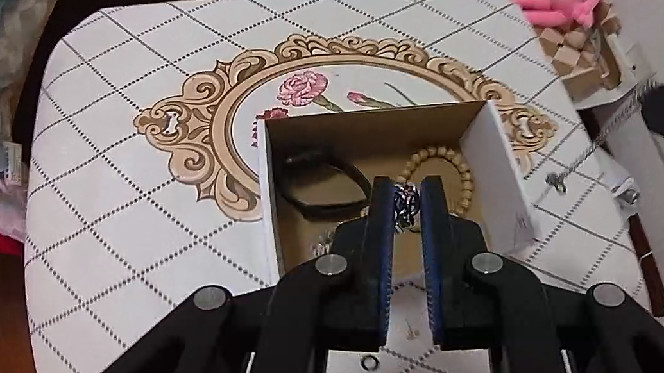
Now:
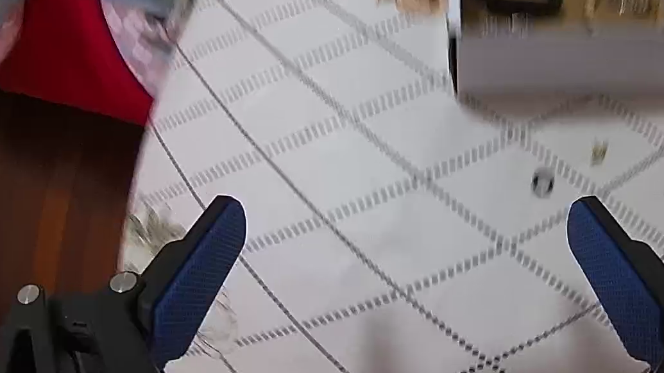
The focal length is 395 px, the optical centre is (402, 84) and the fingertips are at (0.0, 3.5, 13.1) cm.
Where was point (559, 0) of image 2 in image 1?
[369, 194]
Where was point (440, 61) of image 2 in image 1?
[261, 265]
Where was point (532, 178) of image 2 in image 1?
[360, 358]
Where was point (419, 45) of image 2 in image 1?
[239, 249]
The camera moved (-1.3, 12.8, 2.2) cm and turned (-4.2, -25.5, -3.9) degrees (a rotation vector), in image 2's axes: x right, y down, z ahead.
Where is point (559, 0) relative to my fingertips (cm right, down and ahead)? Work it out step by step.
Same point in image 1: (369, 194)
Lens distortion: small
Corrected for the turn = (369, 194) rotated by (4.2, 25.5, 3.9) degrees = (543, 172)
Disparity in y = 172 - 0 = 172 px
Pixels from centre = 172 - 84 = 88 px
Depth = (focal length * move down - pixels from centre * move ahead) / disparity = (395 * 12.8 - 88 * 2.2) / 172 = (5056 - 193.6) / 172 = 4862.4 / 172 = 28.3 cm
Right of the camera ~ 12.1 cm
Down from the camera ~ -6.5 cm
Offset = (right, down, depth) - fingertips = (12.1, -6.5, 28.3) - (0.0, 3.5, 13.1) = (12.1, -10.0, 15.2) cm
Between the fingers? no
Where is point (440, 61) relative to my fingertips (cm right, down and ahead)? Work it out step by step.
Same point in image 1: (261, 265)
Lens distortion: too large to triangulate
Depth ~ 27.3 cm
Right of the camera = (x - centre x) * depth / focal length = (440 - 402) * 27.3 / 395 = 2.6 cm
Down from the camera = (y - centre y) * depth / focal length = (61 - 84) * 27.3 / 395 = -1.6 cm
Offset = (right, down, depth) - fingertips = (2.6, -1.6, 27.3) - (0.0, 3.5, 13.1) = (2.6, -5.1, 14.2) cm
Between the fingers? no
